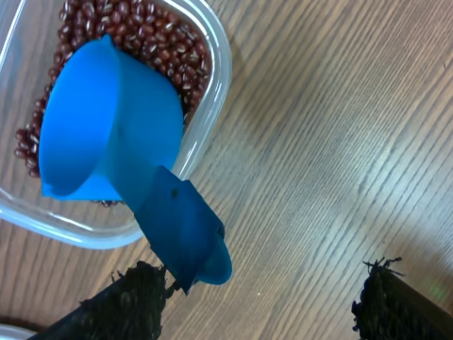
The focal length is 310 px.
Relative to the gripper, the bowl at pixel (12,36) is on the left.
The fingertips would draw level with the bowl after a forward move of 93 mm.
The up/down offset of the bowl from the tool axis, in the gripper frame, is 68 mm up.
